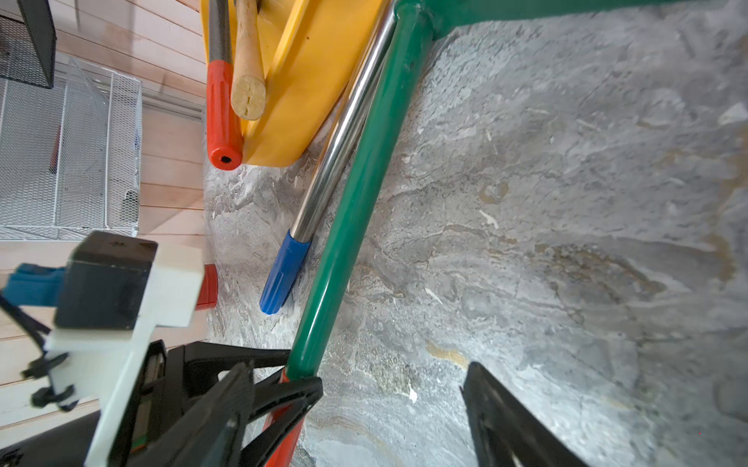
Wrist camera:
Q1. Shift the hand to face the wooden handle located at 247,60: how much over and up or down? Report lengths in centimeters. Answer in JSON. Use signs: + is right and up.
A1. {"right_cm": -8.0, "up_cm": 10.5}

Q2. How far forward until the jaws are level with the wooden handle located at 247,60? Report lengths in centimeters. Answer in JSON.
A2. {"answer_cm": 15.0}

